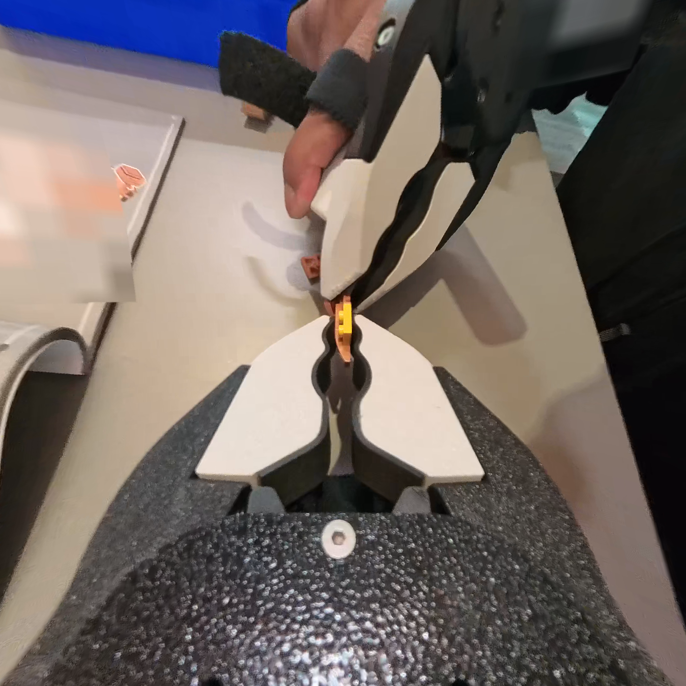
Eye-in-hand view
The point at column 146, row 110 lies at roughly 8 in from the camera.
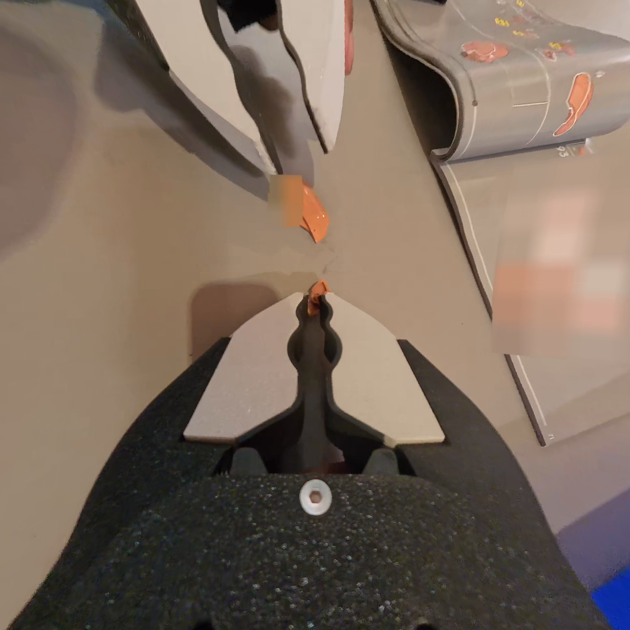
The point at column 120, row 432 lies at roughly 5 in from the camera.
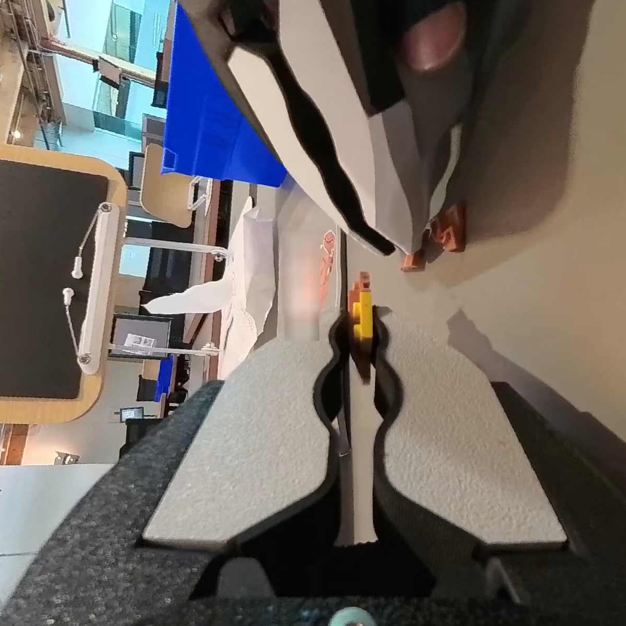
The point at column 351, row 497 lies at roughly 8 in from the camera.
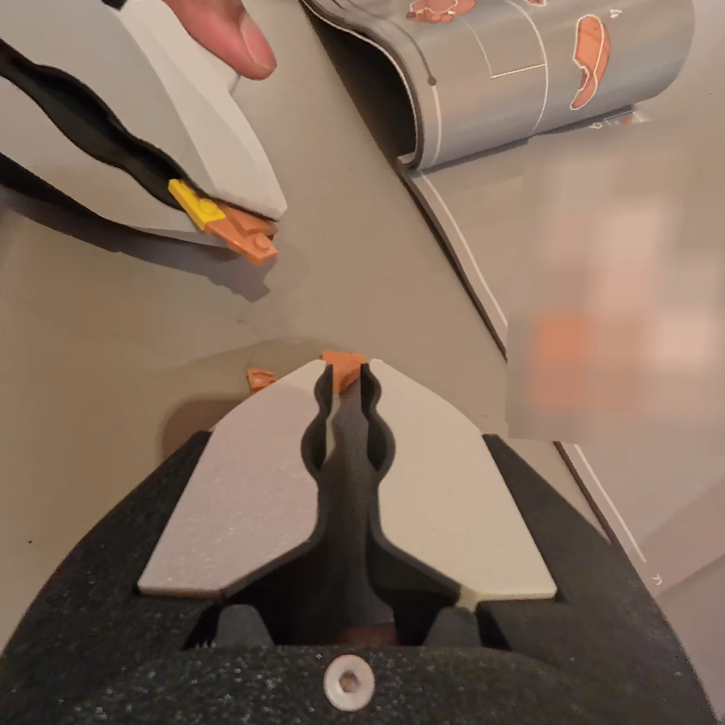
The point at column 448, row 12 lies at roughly 7 in from the camera.
